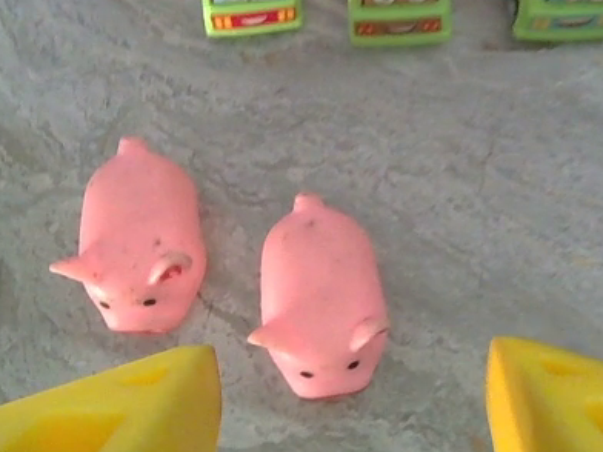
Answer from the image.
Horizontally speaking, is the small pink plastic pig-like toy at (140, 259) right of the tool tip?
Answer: No
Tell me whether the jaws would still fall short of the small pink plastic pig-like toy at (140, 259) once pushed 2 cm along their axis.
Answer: Yes
